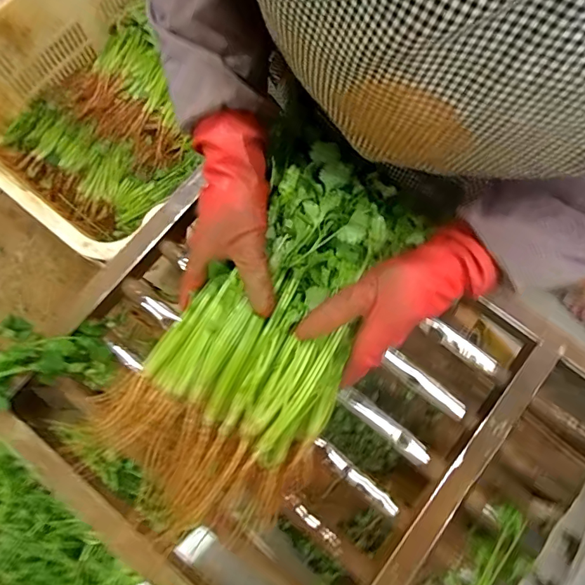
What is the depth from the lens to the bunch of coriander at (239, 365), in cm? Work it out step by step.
Edges: (387, 201), (141, 516)
True size across the view ≈ 34.4 cm
Size in pixels = sqrt((387 - 141)^2 + (516 - 201)^2) = 400 px
Focal length ≈ 460 px
Distance from the camera = focal length * true size / size in pixels = 460 * 34.4 / 400 = 39.6 cm
